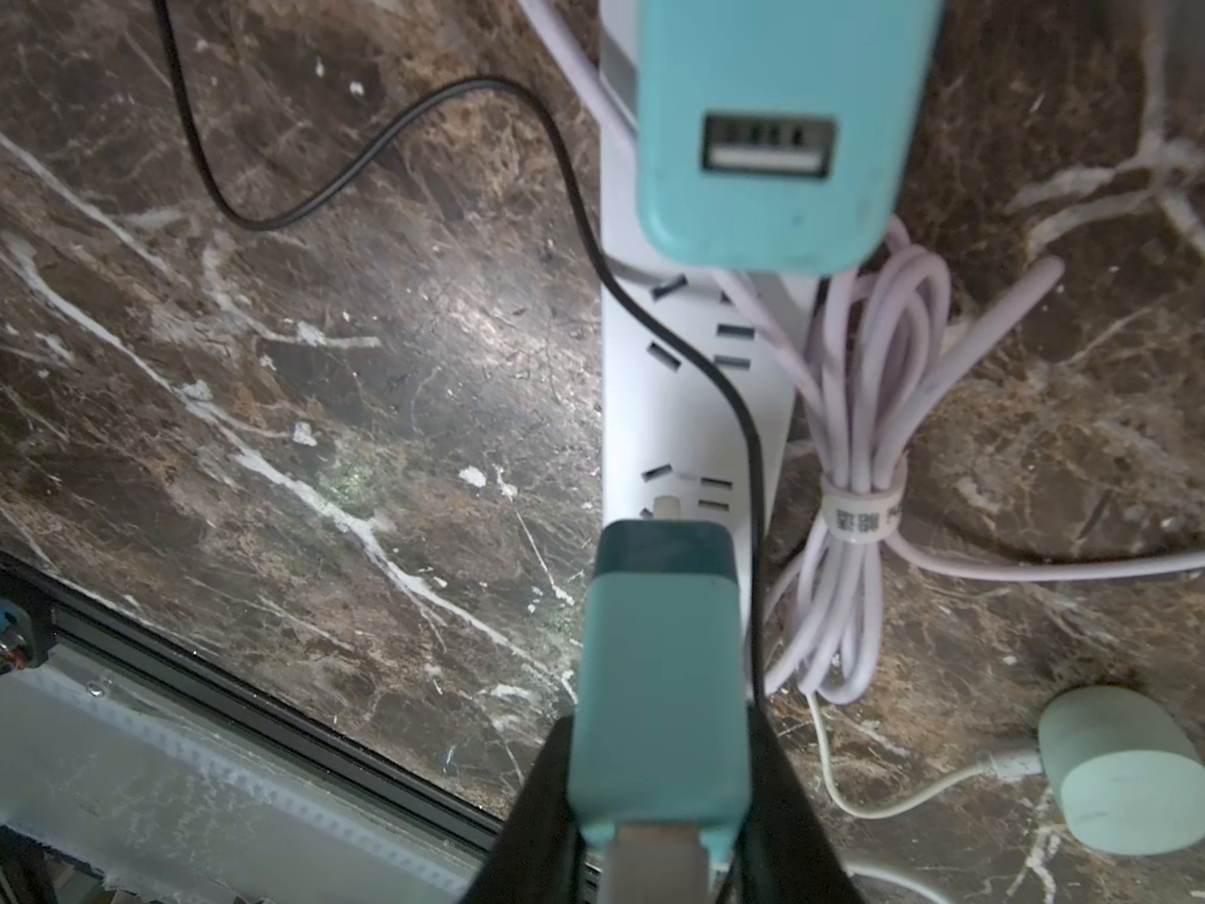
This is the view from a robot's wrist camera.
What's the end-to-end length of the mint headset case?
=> Roughly 6.0 cm.
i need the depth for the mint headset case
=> Roughly 15.7 cm.
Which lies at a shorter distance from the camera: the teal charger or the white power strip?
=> The teal charger.
